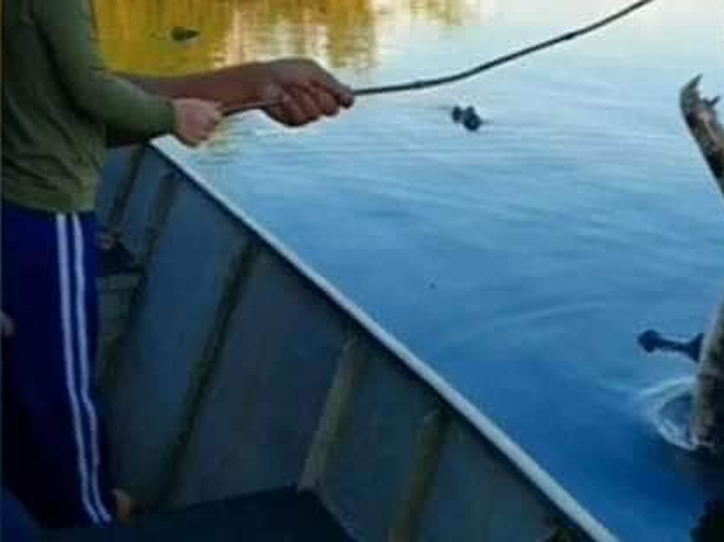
Estimate the camera's range to the blue track pants. Answer in a sentence.
The blue track pants is at a depth of 321 centimeters.
